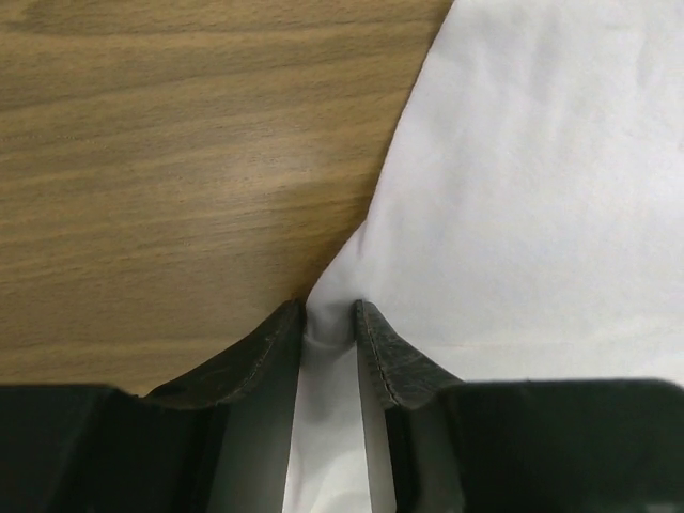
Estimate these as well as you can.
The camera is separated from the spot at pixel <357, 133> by 0.135 m.
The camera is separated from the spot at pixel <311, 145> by 0.136 m.
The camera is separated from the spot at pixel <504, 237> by 0.144 m.
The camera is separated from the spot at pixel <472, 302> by 0.150 m.
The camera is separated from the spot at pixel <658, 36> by 0.126 m.
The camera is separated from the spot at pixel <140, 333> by 0.154 m.
